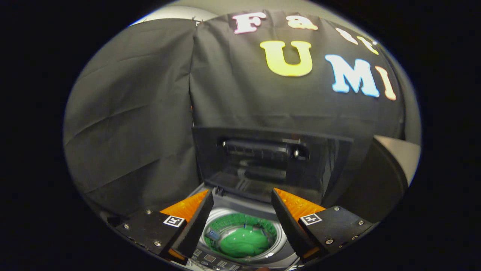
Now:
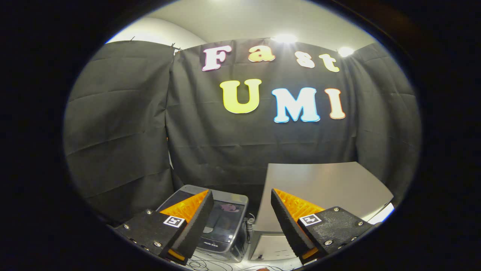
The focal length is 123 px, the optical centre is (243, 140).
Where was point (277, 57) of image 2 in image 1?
[320, 27]
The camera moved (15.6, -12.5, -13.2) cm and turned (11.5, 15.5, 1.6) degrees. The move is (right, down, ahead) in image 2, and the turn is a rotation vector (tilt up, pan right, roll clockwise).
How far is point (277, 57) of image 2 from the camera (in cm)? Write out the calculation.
In image 1: (320, 27)
Lens distortion: too large to triangulate
Depth by eye ≈ 74.1 cm
